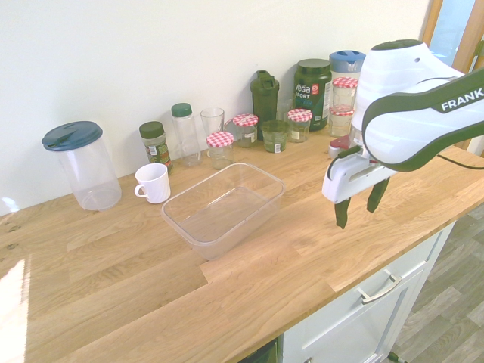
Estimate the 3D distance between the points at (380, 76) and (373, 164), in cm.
16.8
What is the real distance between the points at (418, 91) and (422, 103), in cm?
3.4
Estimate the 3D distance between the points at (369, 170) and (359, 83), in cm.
15.8
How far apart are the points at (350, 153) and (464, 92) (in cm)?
21.8
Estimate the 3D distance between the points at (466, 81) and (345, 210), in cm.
33.0
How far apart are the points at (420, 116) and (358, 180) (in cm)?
21.8
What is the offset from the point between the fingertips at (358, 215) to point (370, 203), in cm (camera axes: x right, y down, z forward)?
3.1, -2.7, 0.8
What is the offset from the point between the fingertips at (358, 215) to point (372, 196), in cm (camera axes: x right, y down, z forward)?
2.9, -4.2, -0.3
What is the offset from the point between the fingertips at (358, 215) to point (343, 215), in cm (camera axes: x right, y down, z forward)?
-4.6, -0.7, -4.6
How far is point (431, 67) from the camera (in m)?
0.40
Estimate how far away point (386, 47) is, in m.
0.42
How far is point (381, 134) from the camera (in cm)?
37.0
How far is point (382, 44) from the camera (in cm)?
43.5
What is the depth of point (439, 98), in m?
0.32
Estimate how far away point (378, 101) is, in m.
0.38
